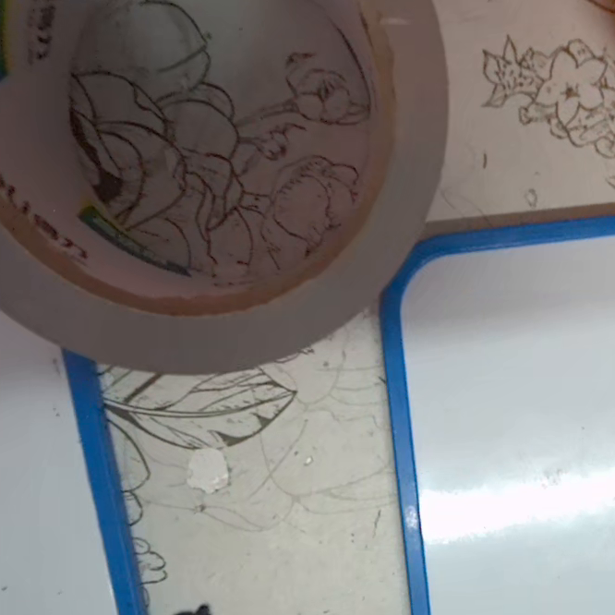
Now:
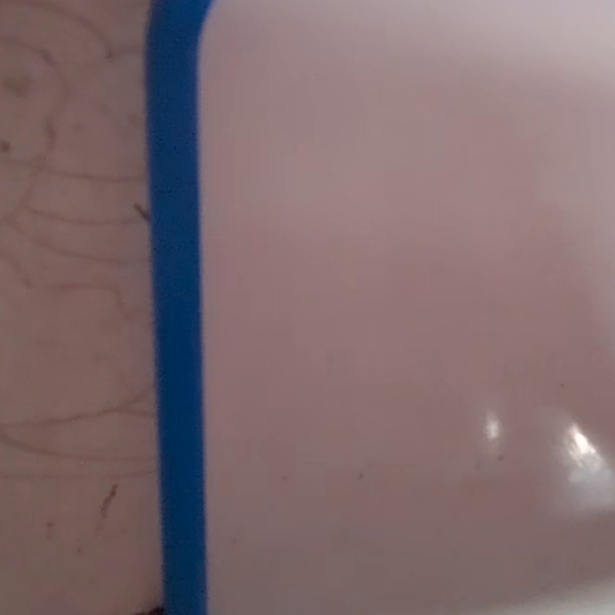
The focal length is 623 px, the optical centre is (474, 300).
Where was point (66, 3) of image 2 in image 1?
[347, 301]
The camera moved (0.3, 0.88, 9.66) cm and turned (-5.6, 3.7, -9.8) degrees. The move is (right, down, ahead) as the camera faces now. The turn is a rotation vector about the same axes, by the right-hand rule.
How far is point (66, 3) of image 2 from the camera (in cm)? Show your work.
Same point in image 1: (347, 301)
Lens distortion: small, but non-square pixels can throw off triangulation
Depth by eye ~ 7.2 cm
